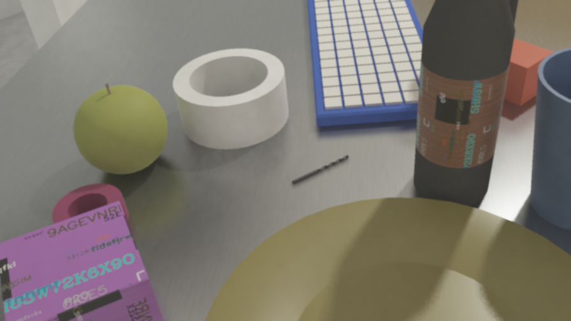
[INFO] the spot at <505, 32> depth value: 14.6 inches.
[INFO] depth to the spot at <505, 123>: 21.0 inches.
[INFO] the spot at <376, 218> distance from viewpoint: 17.1 inches.
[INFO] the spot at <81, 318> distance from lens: 13.5 inches.
